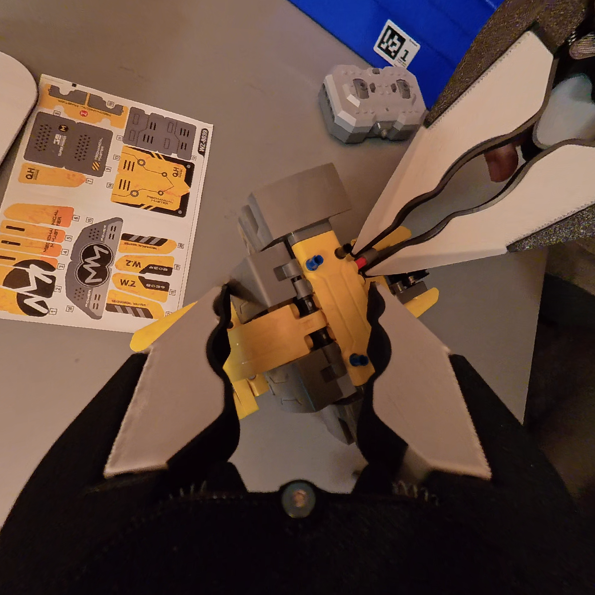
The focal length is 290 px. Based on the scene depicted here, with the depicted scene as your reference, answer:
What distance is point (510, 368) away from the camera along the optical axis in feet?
1.01

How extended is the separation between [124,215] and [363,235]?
0.19m

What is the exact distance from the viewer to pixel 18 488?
7.19 inches

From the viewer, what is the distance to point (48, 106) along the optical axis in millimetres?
239

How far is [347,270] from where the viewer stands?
140 millimetres

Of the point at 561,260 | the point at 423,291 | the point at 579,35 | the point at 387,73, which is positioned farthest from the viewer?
the point at 561,260

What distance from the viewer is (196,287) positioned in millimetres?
239

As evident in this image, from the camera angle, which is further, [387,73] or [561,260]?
[561,260]

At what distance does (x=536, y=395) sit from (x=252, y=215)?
1.179 ft

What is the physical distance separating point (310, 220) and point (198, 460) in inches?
4.13

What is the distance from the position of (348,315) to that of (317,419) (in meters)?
0.14

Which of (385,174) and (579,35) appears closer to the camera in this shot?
(579,35)

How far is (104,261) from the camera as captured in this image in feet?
0.74

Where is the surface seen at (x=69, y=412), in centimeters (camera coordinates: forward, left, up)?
(19.9, 15.5, -7.9)

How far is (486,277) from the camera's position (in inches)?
12.78

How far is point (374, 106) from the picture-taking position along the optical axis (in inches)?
11.20

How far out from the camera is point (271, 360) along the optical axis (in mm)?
132

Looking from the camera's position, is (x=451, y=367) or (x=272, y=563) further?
(x=451, y=367)

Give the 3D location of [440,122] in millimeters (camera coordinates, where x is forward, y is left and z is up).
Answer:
(124, -59, 72)

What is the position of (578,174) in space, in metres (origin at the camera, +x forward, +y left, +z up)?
(0.108, -0.103, 0.045)

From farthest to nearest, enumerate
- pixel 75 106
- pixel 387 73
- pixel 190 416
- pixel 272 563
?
pixel 387 73 > pixel 75 106 > pixel 190 416 > pixel 272 563

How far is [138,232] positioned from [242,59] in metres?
0.20

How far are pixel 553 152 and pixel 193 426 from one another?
0.15 meters
